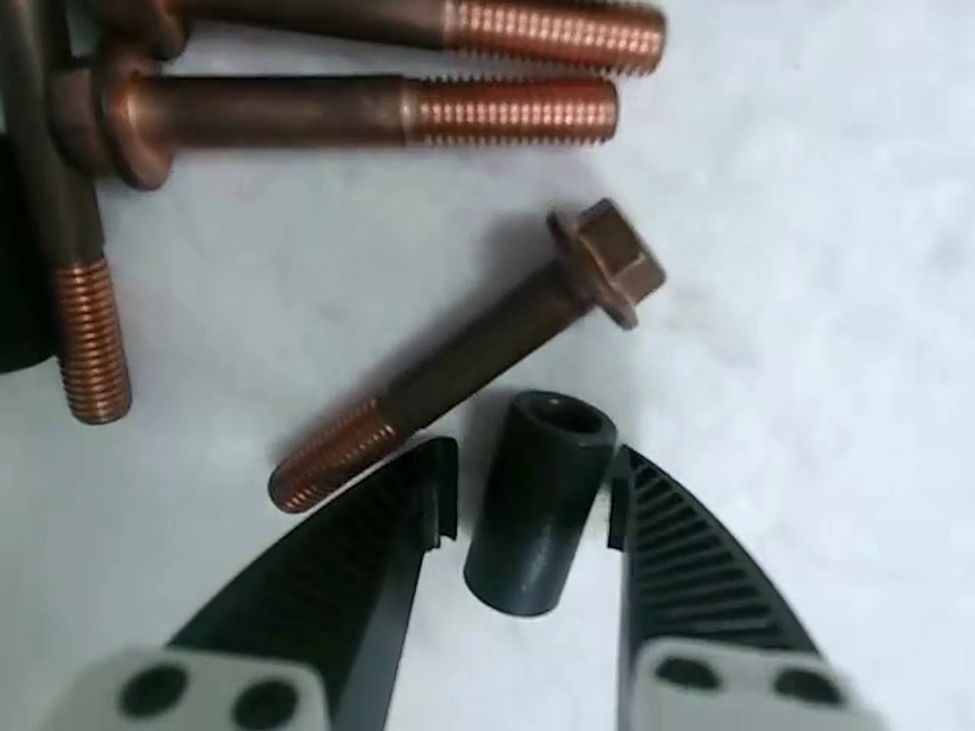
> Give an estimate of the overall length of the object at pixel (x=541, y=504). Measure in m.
0.041 metres
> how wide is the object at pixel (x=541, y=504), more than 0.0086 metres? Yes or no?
Yes
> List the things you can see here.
Copper-coloured bolts, a hollow black cylinder, part of a dark object at the left edge, two gripper fingers and a whitish surface.
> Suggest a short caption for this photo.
Gripper around a black tube near copper-coloured bolts
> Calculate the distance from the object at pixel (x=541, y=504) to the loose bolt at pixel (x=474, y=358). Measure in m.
0.028 metres
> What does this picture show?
A gripper's two ribbed black fingers are on either side of a hollow black cylinder on a pale surface, with several copper-coloured bolts lying nearby.
